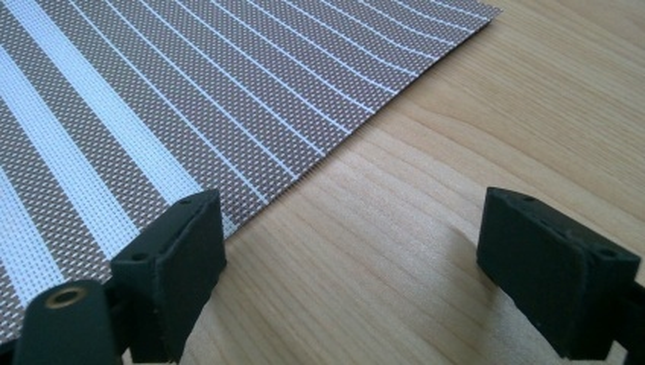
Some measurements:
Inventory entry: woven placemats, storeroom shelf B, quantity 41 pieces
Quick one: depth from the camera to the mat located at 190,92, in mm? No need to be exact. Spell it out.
one hundred thirty-two millimetres
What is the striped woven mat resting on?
The mat is on a light wood-grain surface.
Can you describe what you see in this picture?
I see a brown woven mat with white stripes on a light wood-grain surface, with the two dark jaws of my gripper at the lower left and right.
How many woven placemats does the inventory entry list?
41 pieces
